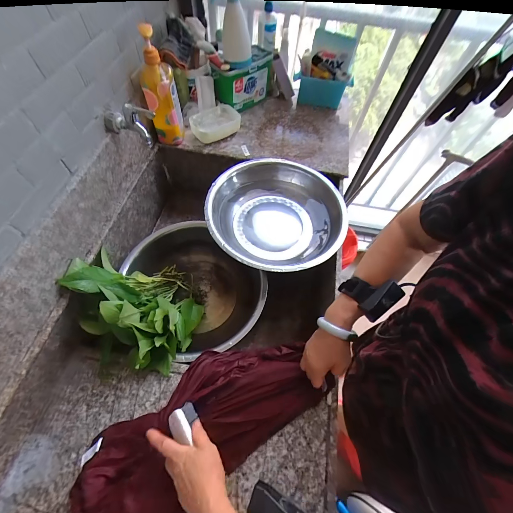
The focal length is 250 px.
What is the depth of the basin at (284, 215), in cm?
68.9
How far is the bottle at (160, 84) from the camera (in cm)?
63.9
